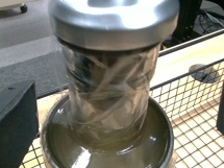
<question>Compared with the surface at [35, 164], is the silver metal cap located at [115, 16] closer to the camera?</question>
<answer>yes</answer>
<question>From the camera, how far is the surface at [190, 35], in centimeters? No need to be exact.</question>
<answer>Close to 152 cm.</answer>
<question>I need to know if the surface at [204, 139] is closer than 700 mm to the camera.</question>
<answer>yes</answer>
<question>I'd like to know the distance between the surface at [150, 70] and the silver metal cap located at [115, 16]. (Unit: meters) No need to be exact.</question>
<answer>I get 0.02 m.</answer>
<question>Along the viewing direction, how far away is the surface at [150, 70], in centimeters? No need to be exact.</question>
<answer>Around 7 cm.</answer>
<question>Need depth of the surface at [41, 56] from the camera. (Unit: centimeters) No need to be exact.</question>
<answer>Its depth is about 142 cm.</answer>
